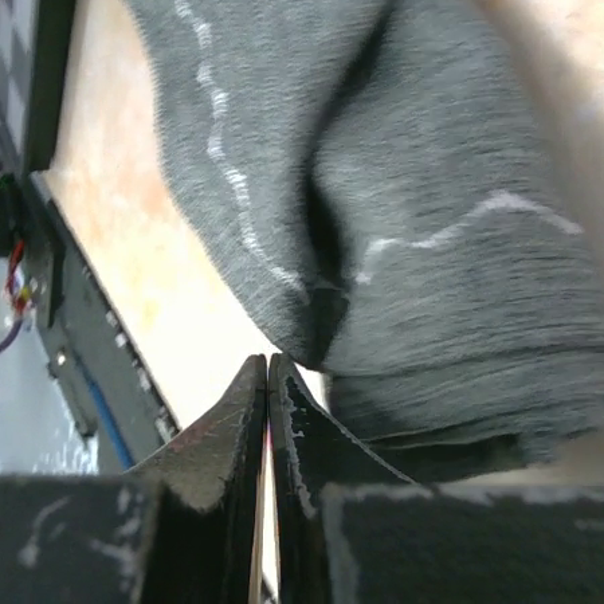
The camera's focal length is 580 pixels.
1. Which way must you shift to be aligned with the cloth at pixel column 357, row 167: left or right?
right
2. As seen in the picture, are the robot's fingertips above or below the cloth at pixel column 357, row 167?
below
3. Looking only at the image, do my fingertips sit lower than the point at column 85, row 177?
yes
